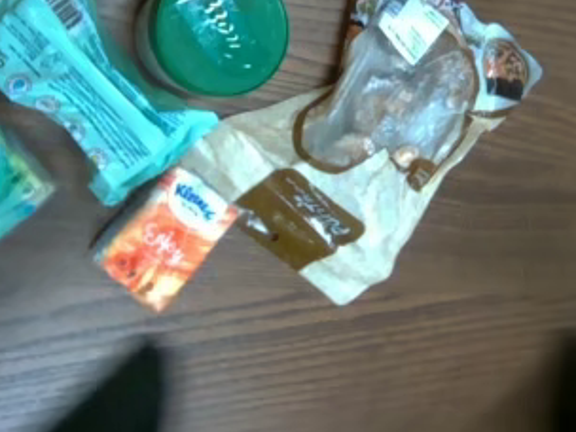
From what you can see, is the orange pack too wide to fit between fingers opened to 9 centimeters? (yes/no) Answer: No
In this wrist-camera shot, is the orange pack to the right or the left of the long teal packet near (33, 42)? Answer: Right
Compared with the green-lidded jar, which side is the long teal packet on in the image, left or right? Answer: Left
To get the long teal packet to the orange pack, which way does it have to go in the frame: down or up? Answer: Down
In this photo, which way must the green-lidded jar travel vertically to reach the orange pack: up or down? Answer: Down
